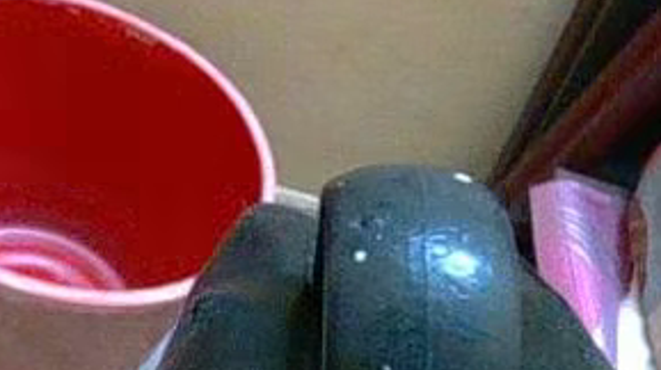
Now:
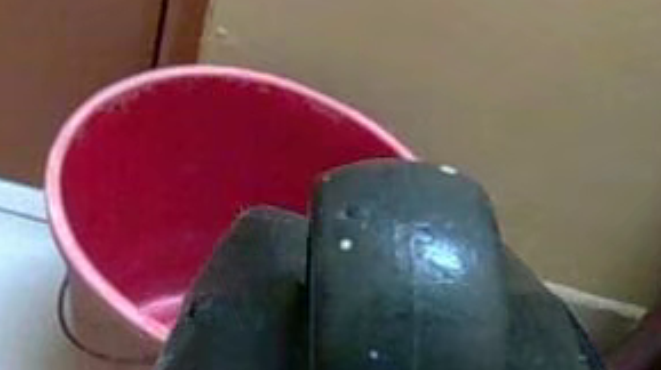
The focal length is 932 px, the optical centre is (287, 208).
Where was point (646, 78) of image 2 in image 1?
[451, 6]
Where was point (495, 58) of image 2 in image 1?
out of view
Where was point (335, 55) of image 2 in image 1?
out of view
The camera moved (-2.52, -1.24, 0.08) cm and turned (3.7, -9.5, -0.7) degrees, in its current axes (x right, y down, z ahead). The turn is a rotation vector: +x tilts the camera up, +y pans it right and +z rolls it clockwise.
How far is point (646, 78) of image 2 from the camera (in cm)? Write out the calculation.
Same point in image 1: (451, 6)
Lens distortion: small
With the camera's turn undone = (451, 6) rotated by (-3.7, 9.5, 0.7) degrees = (616, 64)
Shift in x = 616 - 646 = -30 px
Pixels from centre = 616 - 287 = 329 px
Depth = (focal length · move right - pixels from centre · move ahead) / shift = (932 · (-2.52) - 329 · 0.08) / (-30) = (-2348.64 - 26.32) / (-30) = -2374.96 / (-30) = 79.2 cm
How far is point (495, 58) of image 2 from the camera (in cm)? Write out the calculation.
Same point in image 1: out of view, so can't triangulate
Depth ≈ 79.0 cm
